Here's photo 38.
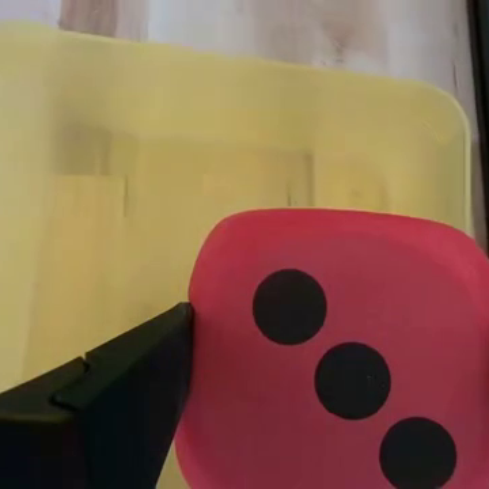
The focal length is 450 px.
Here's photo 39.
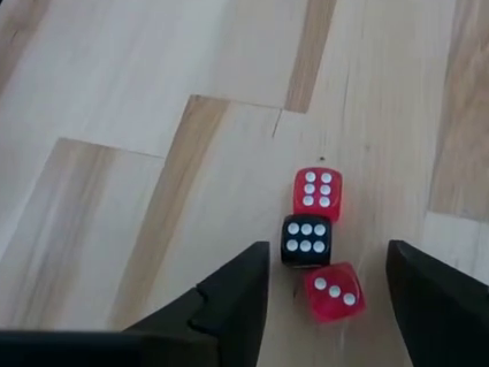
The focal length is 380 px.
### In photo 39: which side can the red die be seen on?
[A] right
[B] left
A

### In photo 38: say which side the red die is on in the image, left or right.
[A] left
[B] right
B

